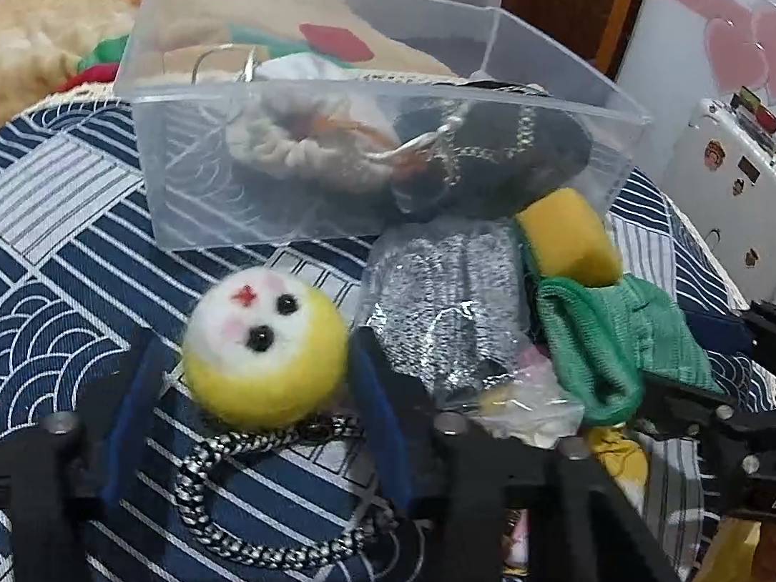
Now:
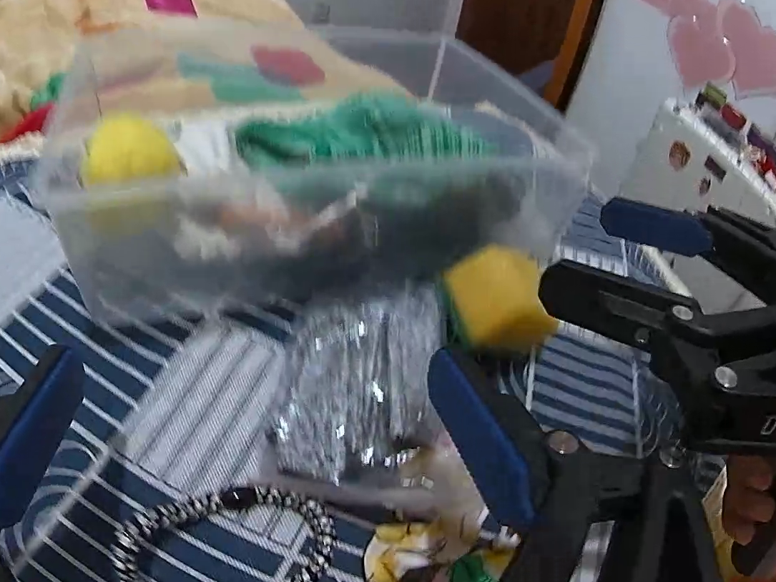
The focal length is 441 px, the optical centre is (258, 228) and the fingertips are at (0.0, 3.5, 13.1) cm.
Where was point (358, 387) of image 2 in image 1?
[443, 310]
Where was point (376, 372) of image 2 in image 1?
[459, 297]
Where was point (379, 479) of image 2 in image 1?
[465, 405]
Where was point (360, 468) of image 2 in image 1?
[448, 393]
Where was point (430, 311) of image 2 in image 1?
[506, 246]
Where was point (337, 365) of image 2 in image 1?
[420, 289]
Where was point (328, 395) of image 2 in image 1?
[413, 317]
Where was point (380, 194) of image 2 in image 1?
[473, 120]
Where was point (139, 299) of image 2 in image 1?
[206, 230]
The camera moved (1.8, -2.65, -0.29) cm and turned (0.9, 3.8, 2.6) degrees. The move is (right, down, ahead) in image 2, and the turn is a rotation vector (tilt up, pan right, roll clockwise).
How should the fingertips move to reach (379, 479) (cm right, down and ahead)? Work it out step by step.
Same point in image 1: (465, 405)
Lens distortion: too large to triangulate
Depth ≈ 11.7 cm
Right of the camera ≈ 3.8 cm
Down from the camera ≈ 7.8 cm
Offset = (right, down, depth) - fingertips = (3.8, 7.8, 11.7) - (0.0, 3.5, 13.1) = (3.8, 4.3, -1.4) cm
Between the fingers? no
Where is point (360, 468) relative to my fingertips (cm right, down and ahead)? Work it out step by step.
Same point in image 1: (448, 393)
Lens distortion: too large to triangulate
Depth ≈ 11.6 cm
Right of the camera ≈ 3.1 cm
Down from the camera ≈ 7.2 cm
Offset = (right, down, depth) - fingertips = (3.1, 7.2, 11.6) - (0.0, 3.5, 13.1) = (3.1, 3.7, -1.5) cm
Between the fingers? no
